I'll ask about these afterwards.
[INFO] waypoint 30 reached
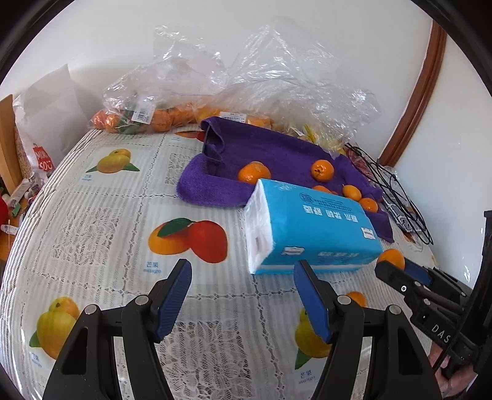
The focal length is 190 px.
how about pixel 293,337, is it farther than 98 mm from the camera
Yes.

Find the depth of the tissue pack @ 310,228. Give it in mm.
Approx. 160 mm.

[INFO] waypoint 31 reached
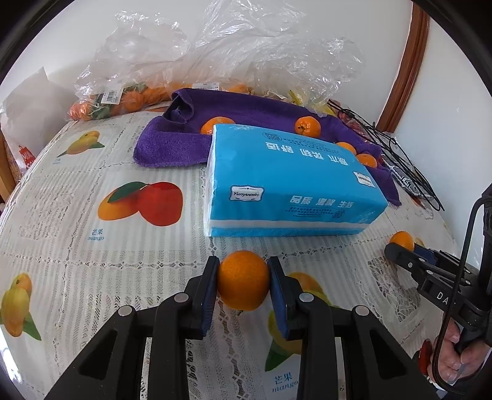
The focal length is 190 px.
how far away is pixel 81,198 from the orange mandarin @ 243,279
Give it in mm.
Approx. 173 mm.

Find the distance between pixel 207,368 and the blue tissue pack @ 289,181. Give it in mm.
Approx. 123 mm.

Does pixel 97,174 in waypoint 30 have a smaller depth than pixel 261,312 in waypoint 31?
No.

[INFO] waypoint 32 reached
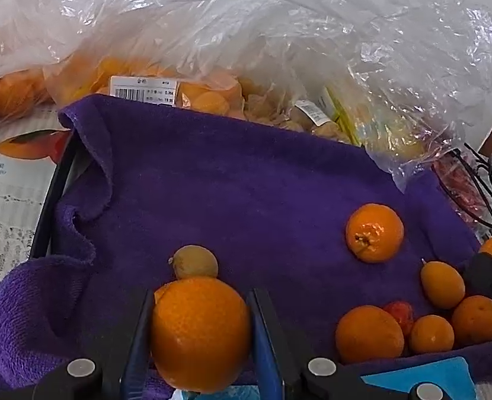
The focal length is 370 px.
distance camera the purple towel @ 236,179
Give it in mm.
Approx. 286 mm.

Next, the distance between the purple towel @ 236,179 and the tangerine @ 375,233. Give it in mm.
Approx. 114 mm.

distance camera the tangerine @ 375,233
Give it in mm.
Approx. 246 mm.

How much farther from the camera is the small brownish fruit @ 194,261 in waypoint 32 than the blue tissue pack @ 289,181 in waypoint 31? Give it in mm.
77 mm.

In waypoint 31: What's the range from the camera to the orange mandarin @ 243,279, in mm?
Approx. 96 mm.

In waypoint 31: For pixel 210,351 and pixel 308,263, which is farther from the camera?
Pixel 308,263.

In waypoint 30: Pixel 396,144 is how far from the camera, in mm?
Approx. 534 mm.

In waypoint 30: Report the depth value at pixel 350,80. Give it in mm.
Approx. 393 mm.

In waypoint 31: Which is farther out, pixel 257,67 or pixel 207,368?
Pixel 257,67.

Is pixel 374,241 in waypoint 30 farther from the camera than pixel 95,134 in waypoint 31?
No.

